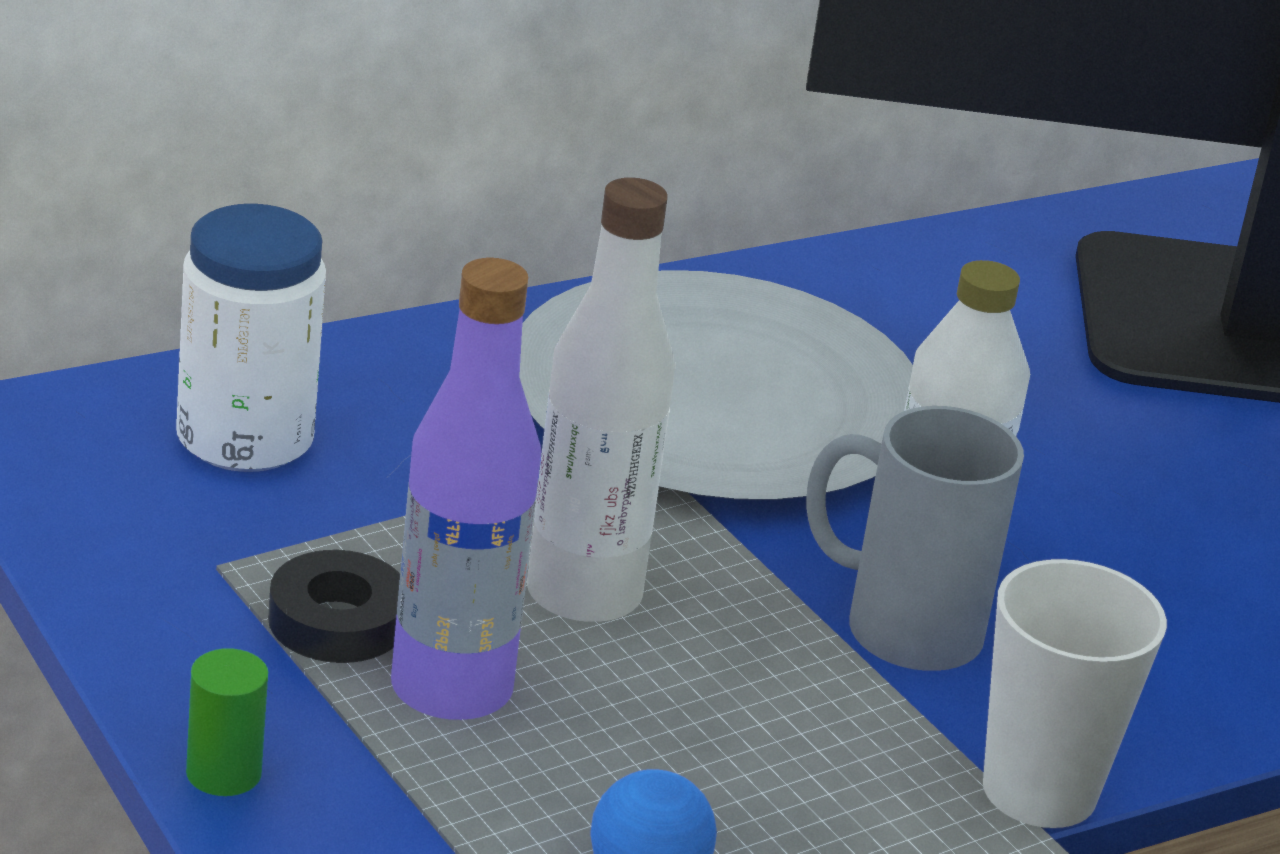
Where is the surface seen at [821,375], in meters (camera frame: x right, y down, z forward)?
(0.104, -0.029, 1.857)

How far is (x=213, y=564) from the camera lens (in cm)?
165.0

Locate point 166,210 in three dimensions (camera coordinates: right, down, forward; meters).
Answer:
(-0.294, -0.134, 2.019)

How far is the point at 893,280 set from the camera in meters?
1.973

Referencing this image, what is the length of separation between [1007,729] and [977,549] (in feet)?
0.385

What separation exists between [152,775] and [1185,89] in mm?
751

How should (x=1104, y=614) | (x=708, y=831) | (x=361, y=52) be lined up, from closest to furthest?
(x=708, y=831), (x=1104, y=614), (x=361, y=52)

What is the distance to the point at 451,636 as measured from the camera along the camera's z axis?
5.039 feet

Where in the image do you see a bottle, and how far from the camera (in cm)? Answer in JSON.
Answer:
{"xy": [470, 512], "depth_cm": 149.7}

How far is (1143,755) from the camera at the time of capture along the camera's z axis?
160.6cm

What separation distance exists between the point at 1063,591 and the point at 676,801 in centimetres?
22.9

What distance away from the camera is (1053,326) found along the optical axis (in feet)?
6.392

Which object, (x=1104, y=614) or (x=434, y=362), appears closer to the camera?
(x=1104, y=614)

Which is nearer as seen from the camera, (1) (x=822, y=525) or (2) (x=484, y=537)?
(2) (x=484, y=537)

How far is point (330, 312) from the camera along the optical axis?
2125 mm

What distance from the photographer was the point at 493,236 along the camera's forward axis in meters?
2.158

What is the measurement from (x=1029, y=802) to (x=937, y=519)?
14.9cm

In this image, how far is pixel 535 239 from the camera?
2176mm

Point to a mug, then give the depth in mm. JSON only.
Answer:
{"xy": [925, 533], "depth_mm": 1600}
